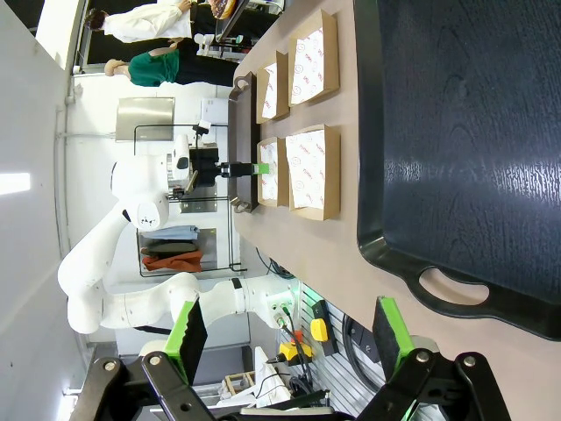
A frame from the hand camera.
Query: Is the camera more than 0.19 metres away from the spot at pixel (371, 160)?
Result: yes
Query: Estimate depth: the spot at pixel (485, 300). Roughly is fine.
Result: 0.2 metres
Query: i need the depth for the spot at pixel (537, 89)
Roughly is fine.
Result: 0.2 metres
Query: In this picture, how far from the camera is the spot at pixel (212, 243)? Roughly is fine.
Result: 4.2 metres
